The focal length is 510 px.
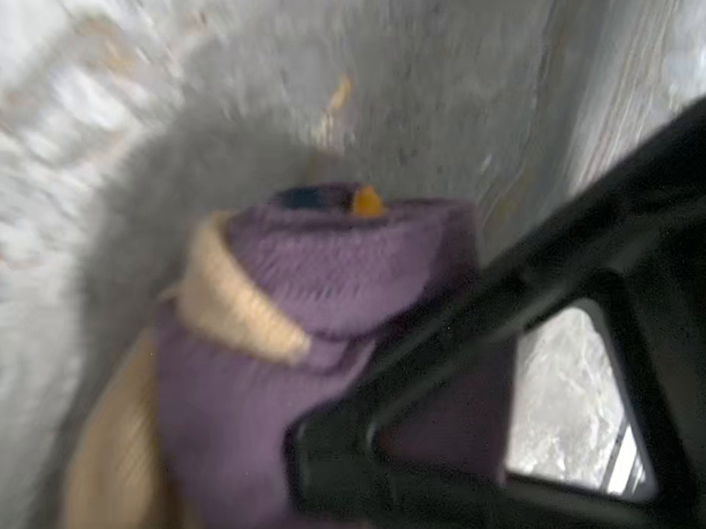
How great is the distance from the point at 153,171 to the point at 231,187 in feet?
0.052

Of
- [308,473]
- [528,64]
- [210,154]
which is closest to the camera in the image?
[308,473]

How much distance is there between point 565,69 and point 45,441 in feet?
0.526

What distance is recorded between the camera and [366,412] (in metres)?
0.078

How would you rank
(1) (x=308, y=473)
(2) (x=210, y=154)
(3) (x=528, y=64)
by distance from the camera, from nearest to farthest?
(1) (x=308, y=473)
(2) (x=210, y=154)
(3) (x=528, y=64)

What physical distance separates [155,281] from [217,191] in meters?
0.021

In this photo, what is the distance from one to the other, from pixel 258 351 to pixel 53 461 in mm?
50

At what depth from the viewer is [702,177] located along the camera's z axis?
0.243 feet

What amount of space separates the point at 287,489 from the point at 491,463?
3.2 centimetres

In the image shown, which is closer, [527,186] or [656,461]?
[656,461]

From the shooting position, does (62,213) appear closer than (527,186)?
Yes

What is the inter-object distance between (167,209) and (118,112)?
0.060ft

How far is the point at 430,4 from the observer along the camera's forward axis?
130 mm

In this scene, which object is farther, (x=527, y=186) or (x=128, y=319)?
(x=527, y=186)

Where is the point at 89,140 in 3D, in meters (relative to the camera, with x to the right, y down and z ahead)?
(-0.048, -0.021, 0.092)

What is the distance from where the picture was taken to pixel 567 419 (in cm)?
17.4

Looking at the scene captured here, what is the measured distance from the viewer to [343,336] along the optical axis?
80mm

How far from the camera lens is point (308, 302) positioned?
0.078 m

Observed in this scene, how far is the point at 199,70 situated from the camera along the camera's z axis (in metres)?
0.101

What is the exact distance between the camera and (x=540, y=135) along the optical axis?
0.155 meters

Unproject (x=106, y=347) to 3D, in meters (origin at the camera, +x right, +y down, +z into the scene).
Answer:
(-0.048, 0.015, 0.095)

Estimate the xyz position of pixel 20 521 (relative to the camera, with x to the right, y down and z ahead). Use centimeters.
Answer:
(-6.3, 4.5, 9.0)

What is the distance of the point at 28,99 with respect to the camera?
0.283 feet
